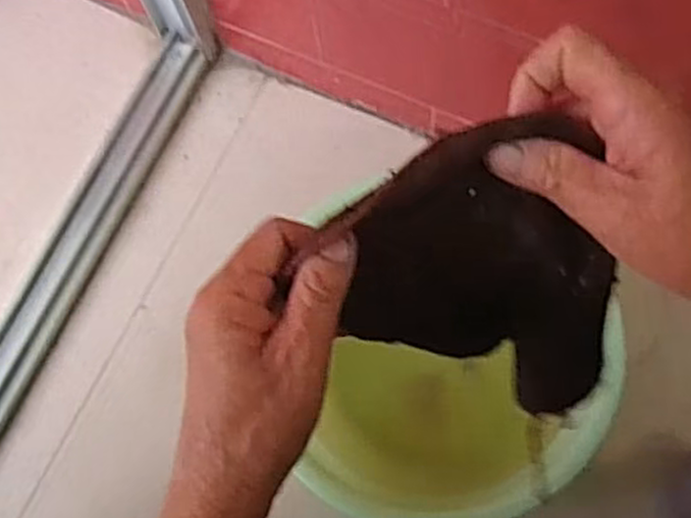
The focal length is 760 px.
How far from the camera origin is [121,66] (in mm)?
1024

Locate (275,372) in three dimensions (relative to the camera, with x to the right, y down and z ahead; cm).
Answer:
(-2.9, 4.6, 31.0)

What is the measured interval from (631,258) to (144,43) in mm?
874

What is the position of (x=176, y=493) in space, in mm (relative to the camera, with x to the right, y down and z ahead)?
(-71, 99, 319)

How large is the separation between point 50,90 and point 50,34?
81mm

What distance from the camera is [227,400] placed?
0.310 meters

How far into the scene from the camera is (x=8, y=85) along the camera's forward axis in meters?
1.060

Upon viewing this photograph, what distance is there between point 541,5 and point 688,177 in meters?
0.418

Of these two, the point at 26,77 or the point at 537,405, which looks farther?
the point at 26,77

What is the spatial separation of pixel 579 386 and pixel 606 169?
20.5cm

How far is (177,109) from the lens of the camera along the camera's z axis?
0.982 metres

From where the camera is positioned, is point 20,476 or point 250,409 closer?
point 250,409

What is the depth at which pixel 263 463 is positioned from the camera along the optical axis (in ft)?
1.017

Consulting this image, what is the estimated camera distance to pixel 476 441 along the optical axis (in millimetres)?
841

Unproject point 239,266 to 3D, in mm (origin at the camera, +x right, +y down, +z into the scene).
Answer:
(-45, 3, 326)

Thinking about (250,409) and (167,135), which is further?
(167,135)

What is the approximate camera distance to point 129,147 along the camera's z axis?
97.6 centimetres

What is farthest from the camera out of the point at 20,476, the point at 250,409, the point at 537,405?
the point at 20,476

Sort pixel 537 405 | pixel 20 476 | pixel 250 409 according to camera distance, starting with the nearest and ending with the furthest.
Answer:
pixel 250 409, pixel 537 405, pixel 20 476

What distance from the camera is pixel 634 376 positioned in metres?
0.827

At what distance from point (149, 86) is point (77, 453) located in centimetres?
47.0

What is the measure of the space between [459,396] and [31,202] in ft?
1.921

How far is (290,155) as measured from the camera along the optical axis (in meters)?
0.984
